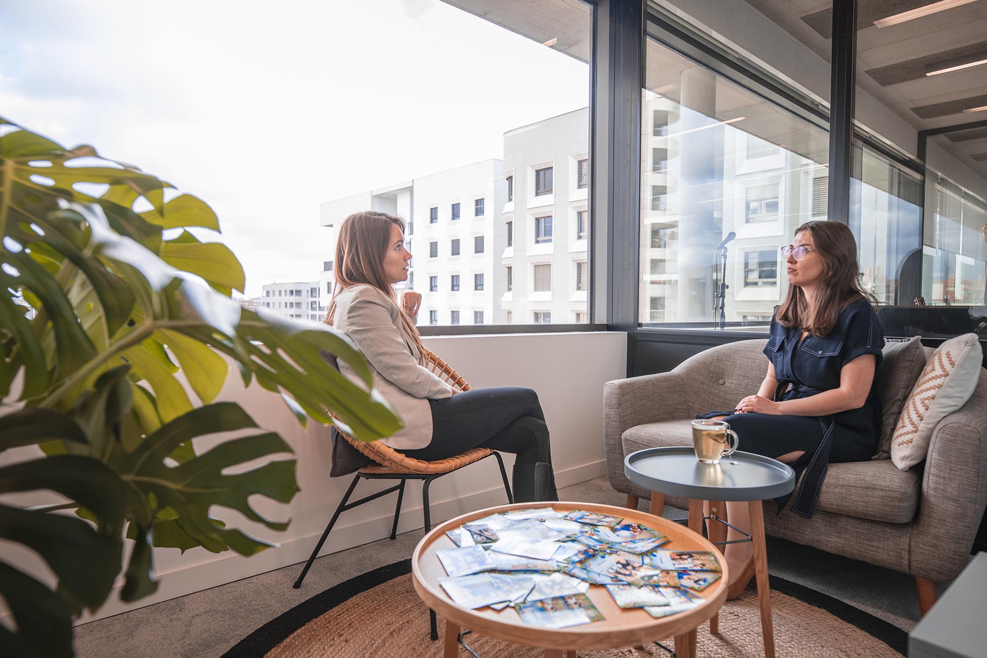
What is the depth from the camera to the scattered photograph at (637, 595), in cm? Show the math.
Edges: (605, 585), (669, 603)
Actual size across the view ≈ 11.8 cm
Apparent size = √((669 − 605)² + (603 − 585)²) = 66 px
Focal length ≈ 590 px
Distance = focal length × actual size / apparent size = 590 × 11.8 / 66 = 105.5 cm
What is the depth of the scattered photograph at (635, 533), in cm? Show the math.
Edges: (599, 537), (664, 535)
Actual size across the view ≈ 14.8 cm
Apparent size = √((664 − 599)² + (537 − 535)²) = 65 px
Distance = focal length × actual size / apparent size = 590 × 14.8 / 65 = 134.3 cm
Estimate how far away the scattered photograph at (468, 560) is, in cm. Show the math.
Edges: (441, 564), (489, 557)
Actual size across the view ≈ 9.7 cm
Apparent size = √((489 − 441)² + (564 − 557)²) = 49 px
Distance = focal length × actual size / apparent size = 590 × 9.7 / 49 = 116.8 cm
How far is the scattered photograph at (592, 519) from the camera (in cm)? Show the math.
Edges: (566, 514), (619, 523)
Actual size across the view ≈ 13.1 cm
Apparent size = √((619 − 566)² + (523 − 514)²) = 54 px
Distance = focal length × actual size / apparent size = 590 × 13.1 / 54 = 143.1 cm
